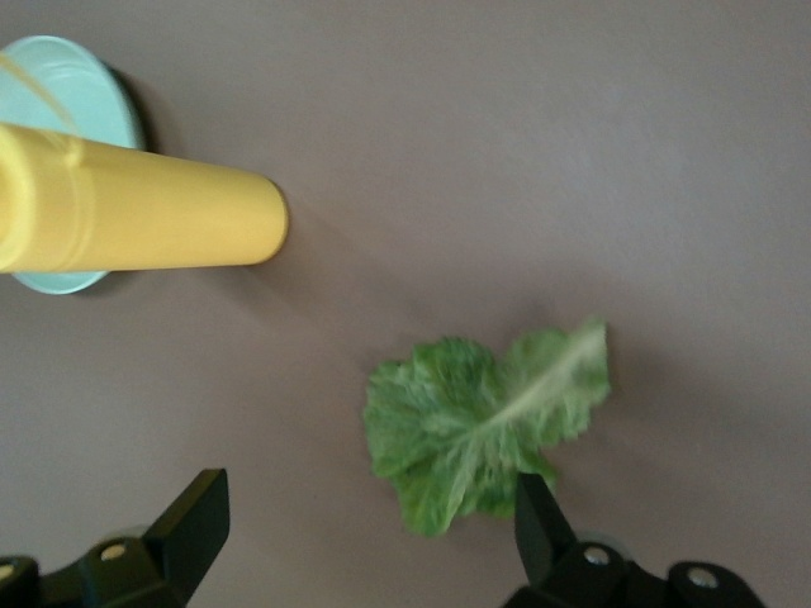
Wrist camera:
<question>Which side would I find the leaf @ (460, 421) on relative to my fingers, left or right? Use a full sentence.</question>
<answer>Relative to the end effector, the leaf @ (460, 421) falls on the right.</answer>
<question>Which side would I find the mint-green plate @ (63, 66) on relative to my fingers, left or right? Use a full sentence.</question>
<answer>Relative to the end effector, the mint-green plate @ (63, 66) falls on the left.</answer>
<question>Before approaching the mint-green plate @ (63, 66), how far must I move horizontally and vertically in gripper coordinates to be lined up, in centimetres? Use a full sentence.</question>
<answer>In the gripper frame, pointing the fingers straight at the mint-green plate @ (63, 66) calls for a shift of 26 centimetres left and 22 centimetres up.</answer>
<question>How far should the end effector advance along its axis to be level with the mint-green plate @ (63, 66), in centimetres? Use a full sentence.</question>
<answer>The gripper's remaining advance to be level with the mint-green plate @ (63, 66) is 25 centimetres.</answer>
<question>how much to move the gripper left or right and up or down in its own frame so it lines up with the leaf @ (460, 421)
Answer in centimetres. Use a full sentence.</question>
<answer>The in-plane displacement from the gripper axis to the leaf @ (460, 421) amounts to 4 centimetres right and 2 centimetres down.</answer>
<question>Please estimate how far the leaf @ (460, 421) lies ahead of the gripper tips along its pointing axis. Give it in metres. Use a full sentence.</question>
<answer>Only counting the approach direction, the leaf @ (460, 421) is forward of the fingertip plane by 0.12 metres.</answer>
